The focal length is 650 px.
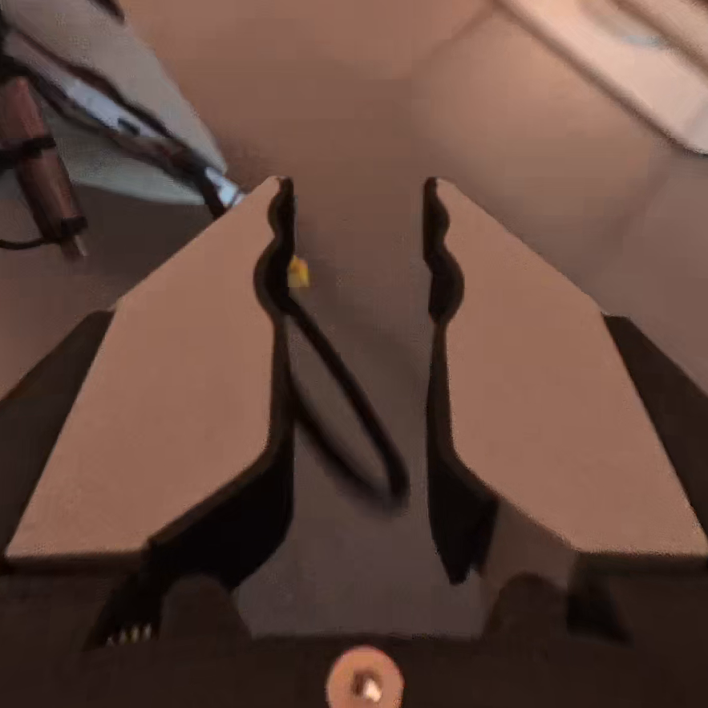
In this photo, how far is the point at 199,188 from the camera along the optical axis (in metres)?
0.241

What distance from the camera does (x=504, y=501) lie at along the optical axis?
0.071 meters

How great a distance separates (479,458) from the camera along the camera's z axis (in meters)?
0.075

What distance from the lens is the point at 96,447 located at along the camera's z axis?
0.077m

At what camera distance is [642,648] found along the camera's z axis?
0.061 m

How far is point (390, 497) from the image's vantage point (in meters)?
0.271
